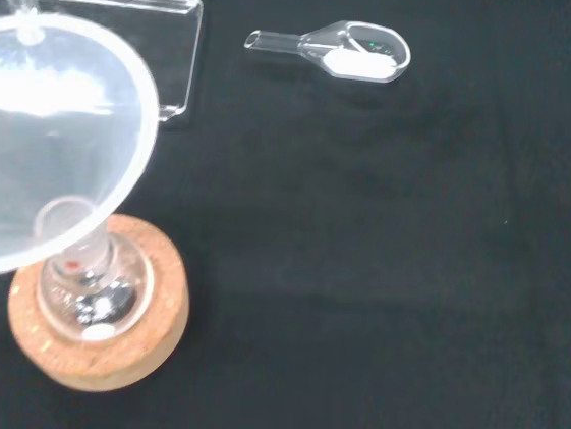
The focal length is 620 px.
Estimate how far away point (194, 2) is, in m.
0.44
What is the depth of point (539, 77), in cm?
42.2
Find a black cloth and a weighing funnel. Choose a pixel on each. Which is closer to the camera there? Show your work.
Black cloth: at (419, 246), depth ~ 35.2 cm
Weighing funnel: at (344, 49), depth ~ 41.5 cm
Compare the depths: 35.2 < 41.5
Closer: black cloth
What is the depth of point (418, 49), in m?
0.43
